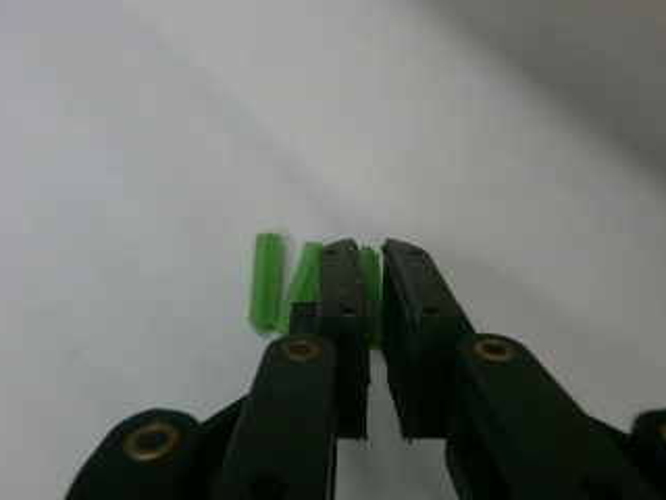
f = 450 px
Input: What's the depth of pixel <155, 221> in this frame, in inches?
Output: 5.0 inches
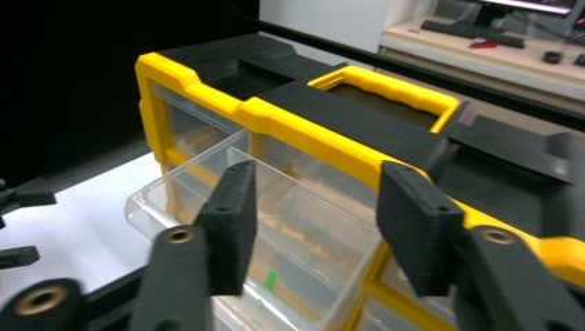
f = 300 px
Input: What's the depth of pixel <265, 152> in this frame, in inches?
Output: 8.8 inches
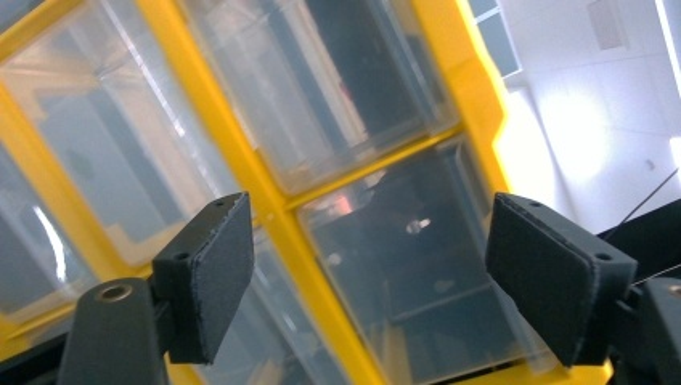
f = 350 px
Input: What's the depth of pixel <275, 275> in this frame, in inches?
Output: 6.5 inches
